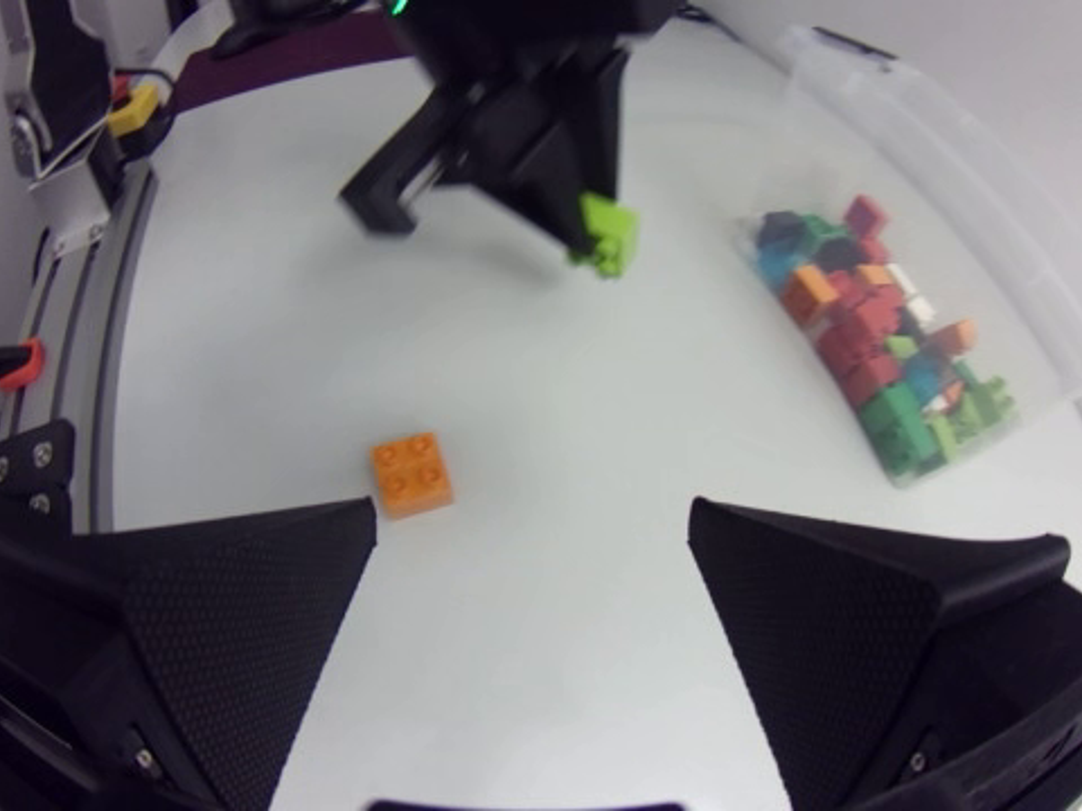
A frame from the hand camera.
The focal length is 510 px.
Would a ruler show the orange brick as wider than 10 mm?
Yes.
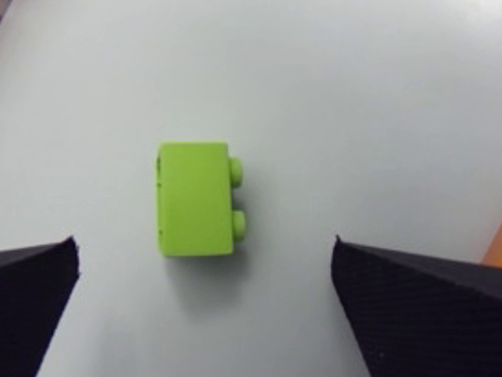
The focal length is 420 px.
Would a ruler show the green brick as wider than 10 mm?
Yes.
